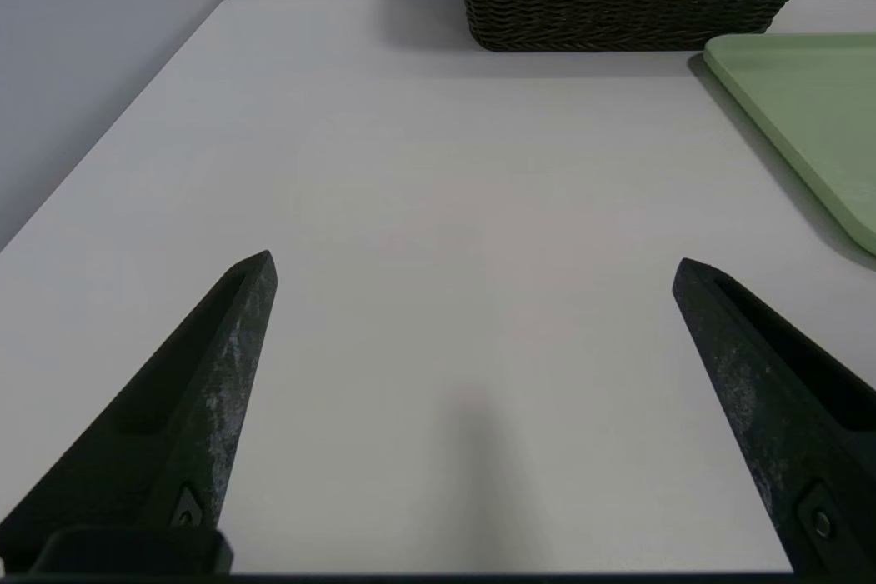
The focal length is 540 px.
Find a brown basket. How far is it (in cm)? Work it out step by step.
Pixel: (527, 16)
Endpoints: (468, 17), (773, 17)
Apparent size = 773 - 468 = 305 px
True size ~ 23.8 cm
Depth = focal length * true size / apparent size = 540 * 23.8 / 305 = 42.1 cm
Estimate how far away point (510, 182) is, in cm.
31.0
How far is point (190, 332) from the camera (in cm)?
9.0
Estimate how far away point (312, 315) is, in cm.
24.0
